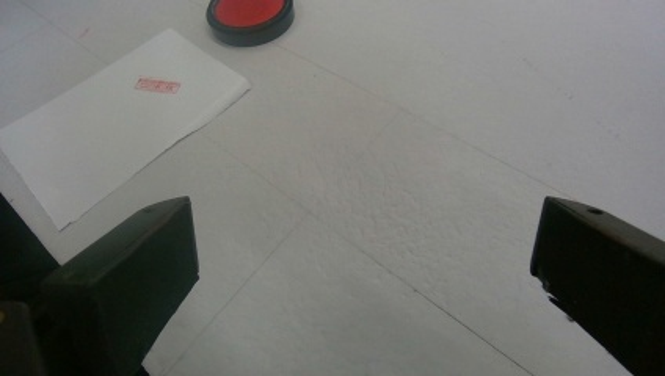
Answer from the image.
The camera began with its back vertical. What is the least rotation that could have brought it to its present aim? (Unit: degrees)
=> 61
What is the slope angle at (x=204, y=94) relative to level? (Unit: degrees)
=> 0
